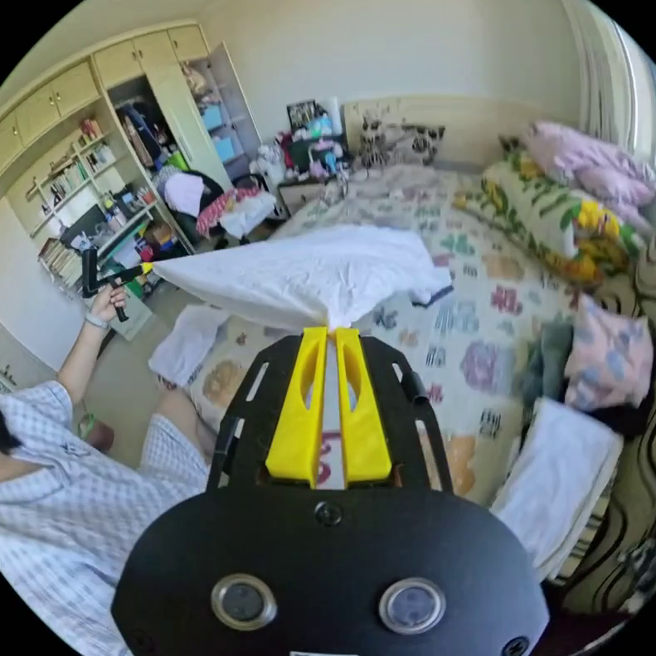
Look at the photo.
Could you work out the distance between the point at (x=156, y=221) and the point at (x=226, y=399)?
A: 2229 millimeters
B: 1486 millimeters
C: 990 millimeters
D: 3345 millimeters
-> A
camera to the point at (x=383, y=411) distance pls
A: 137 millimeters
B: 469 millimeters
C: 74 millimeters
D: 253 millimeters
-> C
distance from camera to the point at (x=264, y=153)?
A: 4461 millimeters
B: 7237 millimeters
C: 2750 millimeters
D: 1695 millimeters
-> D
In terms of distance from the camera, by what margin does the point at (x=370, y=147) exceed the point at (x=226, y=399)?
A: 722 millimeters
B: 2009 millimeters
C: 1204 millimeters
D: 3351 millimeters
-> A
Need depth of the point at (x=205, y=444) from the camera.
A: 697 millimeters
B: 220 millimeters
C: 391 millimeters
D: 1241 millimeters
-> A
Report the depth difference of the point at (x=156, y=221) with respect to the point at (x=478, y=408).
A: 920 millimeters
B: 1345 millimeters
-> B
